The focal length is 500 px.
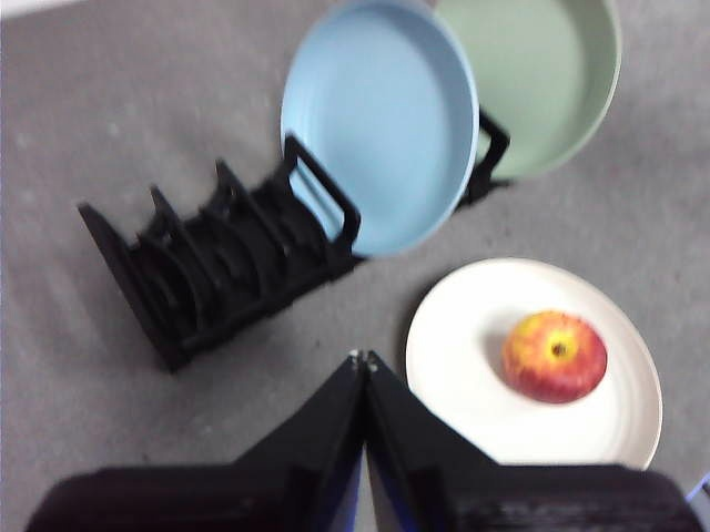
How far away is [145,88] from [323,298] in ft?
1.031

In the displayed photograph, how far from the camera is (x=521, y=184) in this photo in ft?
1.731

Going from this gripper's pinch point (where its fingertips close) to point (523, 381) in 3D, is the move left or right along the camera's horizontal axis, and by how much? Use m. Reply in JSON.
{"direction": "right", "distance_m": 0.117}

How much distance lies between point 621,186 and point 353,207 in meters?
0.319

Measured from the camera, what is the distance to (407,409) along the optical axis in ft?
0.320

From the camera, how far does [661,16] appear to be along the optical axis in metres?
0.719

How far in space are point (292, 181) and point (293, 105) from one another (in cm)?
6.7

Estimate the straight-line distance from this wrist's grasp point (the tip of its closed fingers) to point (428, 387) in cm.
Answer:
27.6

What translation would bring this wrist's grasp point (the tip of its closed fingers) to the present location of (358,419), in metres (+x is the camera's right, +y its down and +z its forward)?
(-0.001, 0.007, -0.023)

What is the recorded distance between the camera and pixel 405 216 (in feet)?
1.350

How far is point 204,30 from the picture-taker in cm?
60.4

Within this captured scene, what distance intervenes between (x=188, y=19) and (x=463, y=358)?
20.28 inches

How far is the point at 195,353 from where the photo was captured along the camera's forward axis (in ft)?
1.289

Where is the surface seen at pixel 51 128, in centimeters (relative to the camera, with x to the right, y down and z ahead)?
(-30.9, -13.8, 50.1)

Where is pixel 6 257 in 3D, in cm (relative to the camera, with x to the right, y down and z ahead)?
(-30.1, -0.8, 42.5)

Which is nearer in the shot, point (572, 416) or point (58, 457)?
point (58, 457)

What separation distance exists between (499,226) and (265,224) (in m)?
0.237

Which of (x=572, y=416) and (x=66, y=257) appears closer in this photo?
(x=572, y=416)

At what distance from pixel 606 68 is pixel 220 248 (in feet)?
1.146

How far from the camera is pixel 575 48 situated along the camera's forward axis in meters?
0.434

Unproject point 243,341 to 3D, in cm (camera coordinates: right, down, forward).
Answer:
(-9.8, 6.1, 41.0)

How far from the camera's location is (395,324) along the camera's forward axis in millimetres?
432

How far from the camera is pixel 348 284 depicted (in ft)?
1.467

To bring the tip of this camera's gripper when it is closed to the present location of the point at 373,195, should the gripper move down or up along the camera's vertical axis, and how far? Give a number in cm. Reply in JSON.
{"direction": "up", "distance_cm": 8.9}

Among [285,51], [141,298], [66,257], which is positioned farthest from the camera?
[285,51]

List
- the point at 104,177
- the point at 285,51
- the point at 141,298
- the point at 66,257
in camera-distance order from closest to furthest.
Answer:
the point at 141,298 < the point at 66,257 < the point at 104,177 < the point at 285,51
